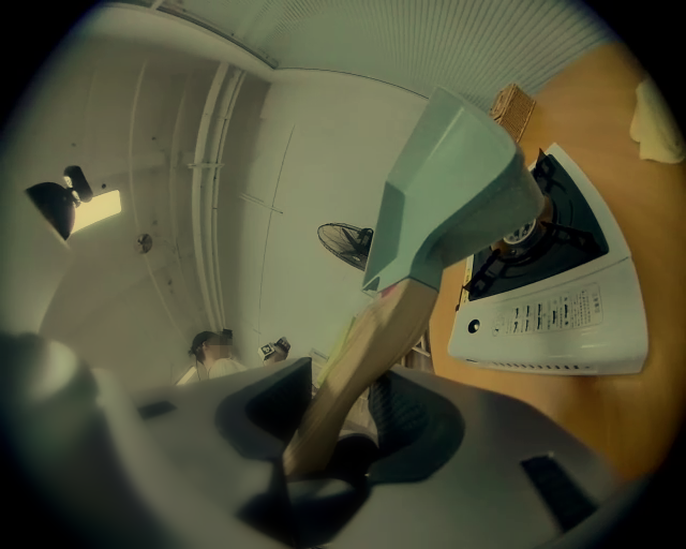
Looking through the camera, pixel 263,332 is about 2.82 m away.
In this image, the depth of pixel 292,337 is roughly 2.58 m.
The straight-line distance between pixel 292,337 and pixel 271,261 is 1.39 m.
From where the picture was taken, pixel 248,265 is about 2.05 m away.
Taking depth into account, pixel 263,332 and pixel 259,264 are 1.55 m apart.
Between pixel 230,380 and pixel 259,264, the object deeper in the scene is pixel 259,264.
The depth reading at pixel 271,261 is 1.91 m.
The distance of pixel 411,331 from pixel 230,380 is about 0.09 m.
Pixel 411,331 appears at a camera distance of 0.07 m.
